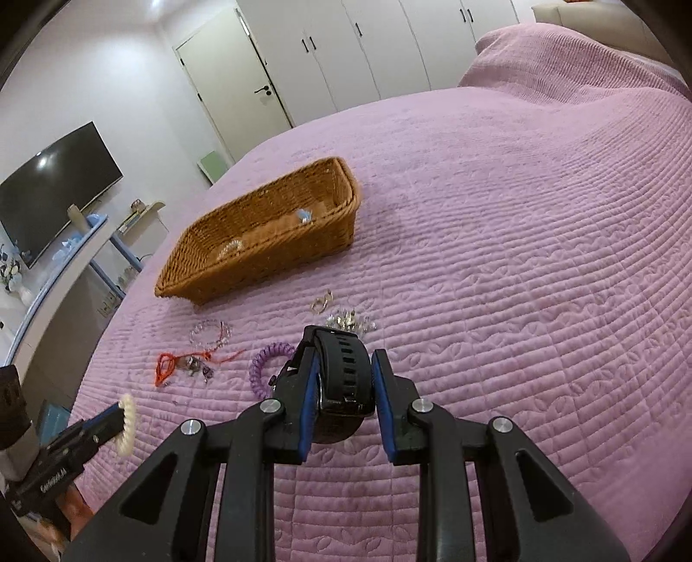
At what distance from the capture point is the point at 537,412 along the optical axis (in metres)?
0.12

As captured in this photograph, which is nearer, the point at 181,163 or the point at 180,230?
the point at 180,230

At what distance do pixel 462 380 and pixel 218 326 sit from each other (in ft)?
0.85

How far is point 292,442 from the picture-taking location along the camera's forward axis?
0.217 feet

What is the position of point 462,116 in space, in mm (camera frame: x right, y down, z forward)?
(327, -473, 570)

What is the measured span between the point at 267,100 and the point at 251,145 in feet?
1.77

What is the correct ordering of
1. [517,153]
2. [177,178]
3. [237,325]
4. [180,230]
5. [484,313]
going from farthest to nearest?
[177,178]
[180,230]
[517,153]
[237,325]
[484,313]

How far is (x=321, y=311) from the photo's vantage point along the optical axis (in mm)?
246

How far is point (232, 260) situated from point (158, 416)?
19.7 cm

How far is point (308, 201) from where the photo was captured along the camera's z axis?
1.282 feet

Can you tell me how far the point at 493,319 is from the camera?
7.09 inches

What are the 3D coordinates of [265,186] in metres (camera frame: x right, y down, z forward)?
(-0.124, -0.158, 0.381)

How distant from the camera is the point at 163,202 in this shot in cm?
161.2

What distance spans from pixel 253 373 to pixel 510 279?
0.779 ft

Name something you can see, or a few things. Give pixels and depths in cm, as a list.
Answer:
- purple coil (270, 363): 22.3 cm
- black watch (346, 372): 10.1 cm

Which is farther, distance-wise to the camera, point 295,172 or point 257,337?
point 295,172

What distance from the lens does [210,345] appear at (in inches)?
10.48

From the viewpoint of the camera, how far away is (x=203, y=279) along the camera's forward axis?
0.26m
